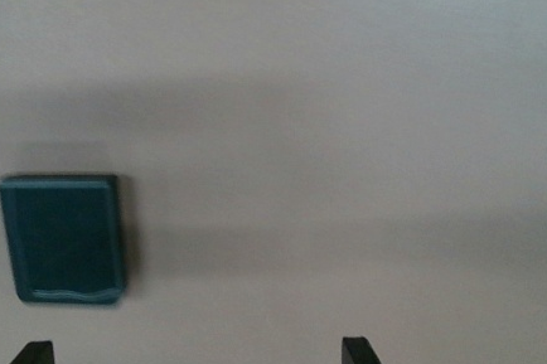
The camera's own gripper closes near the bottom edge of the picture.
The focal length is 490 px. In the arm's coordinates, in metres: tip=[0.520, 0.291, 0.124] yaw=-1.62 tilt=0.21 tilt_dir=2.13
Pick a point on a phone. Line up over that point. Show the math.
Phone: at (62, 237)
Going straight down, the gripper lands at: (248, 222)
Gap right in the picture ≈ -0.108 m
Gap up in the picture ≈ -0.007 m
Picture right, in the arm's axes = (cos(yaw), sin(yaw)) = (cos(-1.62), sin(-1.62)) = (-0.049, -0.999)
Picture up, in the arm's axes = (-sin(yaw), cos(yaw)) = (0.999, -0.049)
Move = gap right * picture right + gap up * picture up = -0.108 * (-0.049, -0.999) + (-0.007) * (0.999, -0.049) = (-0.002, 0.108) m
New position = tip + move = (0.520, 0.291) + (-0.002, 0.108) = (0.518, 0.399) m
Distance to move = sqrt((-0.002)^2 + 0.108^2) = 0.108 m
Lined up before the move (within 0.02 m)? 0.108 >= 0.02, so no
